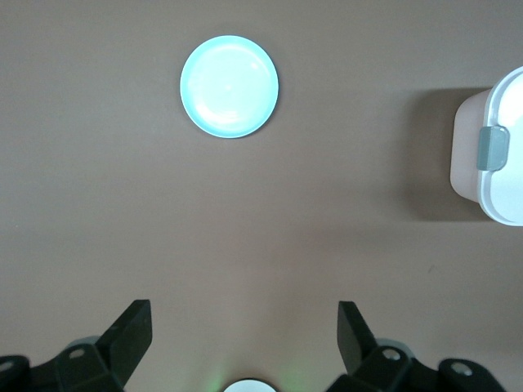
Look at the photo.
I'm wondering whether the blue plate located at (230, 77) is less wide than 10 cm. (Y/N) N
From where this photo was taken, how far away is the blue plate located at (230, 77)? Somewhere near 59.9 cm.
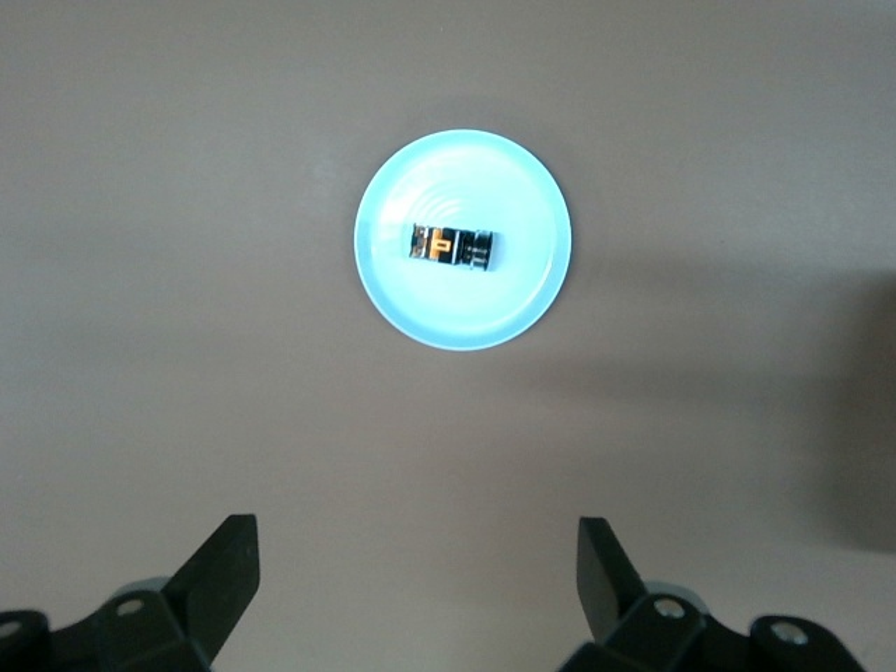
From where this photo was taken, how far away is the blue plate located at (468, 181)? Somewhere near 45.9 cm.
